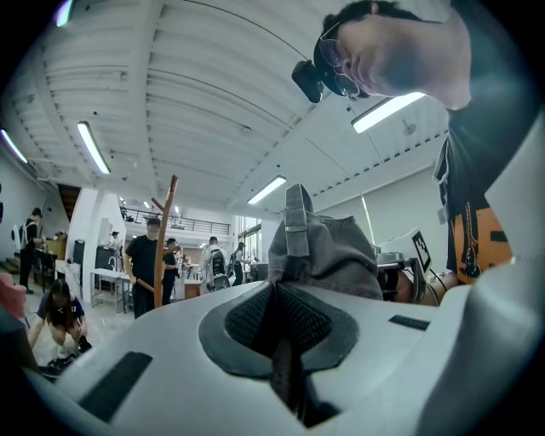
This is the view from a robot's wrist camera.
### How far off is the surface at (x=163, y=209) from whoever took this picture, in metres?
about 0.538 metres

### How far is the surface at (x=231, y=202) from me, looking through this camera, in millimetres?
about 3511 millimetres

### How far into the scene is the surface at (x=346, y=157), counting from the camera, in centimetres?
about 208.4 centimetres

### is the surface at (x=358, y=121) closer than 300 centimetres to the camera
yes

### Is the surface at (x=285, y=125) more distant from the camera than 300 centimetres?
no

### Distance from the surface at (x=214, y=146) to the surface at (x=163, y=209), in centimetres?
about 165.3 centimetres

